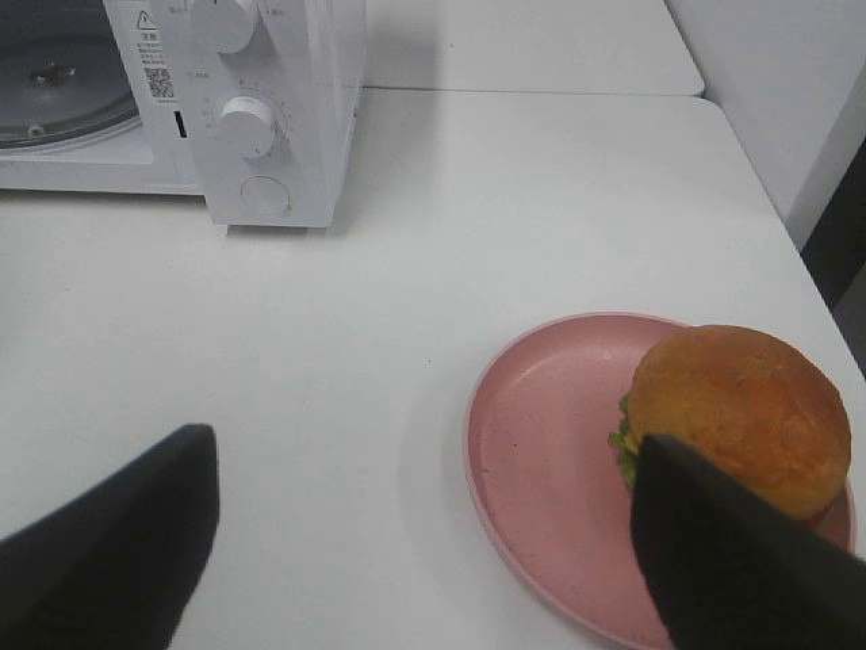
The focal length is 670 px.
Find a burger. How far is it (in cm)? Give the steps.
Pixel: (738, 405)
Edges: (624, 396), (850, 440)
Apparent span = sqrt((850 - 624)^2 + (440 - 396)^2) = 230 px
True span: about 10.2 cm
Depth = focal length * true span / apparent span = 670 * 10.2 / 230 = 29.7 cm
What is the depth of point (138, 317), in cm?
47.1
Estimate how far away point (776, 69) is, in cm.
58.1
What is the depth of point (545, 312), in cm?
48.2
